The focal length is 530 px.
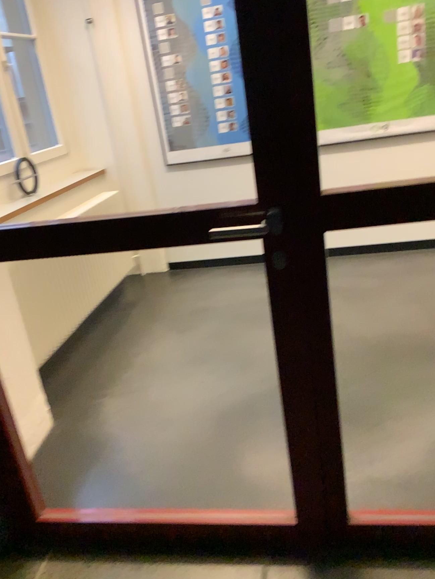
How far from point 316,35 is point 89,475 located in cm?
298

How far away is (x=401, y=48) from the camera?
343 centimetres

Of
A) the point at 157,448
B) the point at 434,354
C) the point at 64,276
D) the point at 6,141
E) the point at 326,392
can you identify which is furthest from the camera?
the point at 6,141

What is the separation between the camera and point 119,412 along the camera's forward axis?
8.28ft

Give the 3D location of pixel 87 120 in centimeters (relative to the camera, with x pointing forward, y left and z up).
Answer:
(393, 96, 124)

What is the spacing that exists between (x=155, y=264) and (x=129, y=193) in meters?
0.63

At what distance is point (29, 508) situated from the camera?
1.78m

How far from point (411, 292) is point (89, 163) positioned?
2.49 m

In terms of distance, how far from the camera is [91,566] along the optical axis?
1.72 metres

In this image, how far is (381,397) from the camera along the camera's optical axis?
2.33 meters

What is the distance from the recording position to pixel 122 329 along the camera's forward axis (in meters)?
3.40

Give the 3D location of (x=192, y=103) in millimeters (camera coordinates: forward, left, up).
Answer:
(3782, 176, 1326)

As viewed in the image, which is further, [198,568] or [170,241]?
[198,568]

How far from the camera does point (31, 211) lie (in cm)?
332

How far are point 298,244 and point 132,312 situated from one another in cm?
247

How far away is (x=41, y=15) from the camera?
3.71 meters

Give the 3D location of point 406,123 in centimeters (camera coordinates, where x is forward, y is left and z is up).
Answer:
(359, -129, 113)

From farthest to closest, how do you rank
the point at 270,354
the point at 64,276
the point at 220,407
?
the point at 64,276 > the point at 270,354 > the point at 220,407

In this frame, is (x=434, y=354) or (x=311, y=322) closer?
(x=311, y=322)

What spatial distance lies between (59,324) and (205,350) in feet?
2.89

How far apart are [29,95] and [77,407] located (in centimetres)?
250

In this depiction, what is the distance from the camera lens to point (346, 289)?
11.5 ft
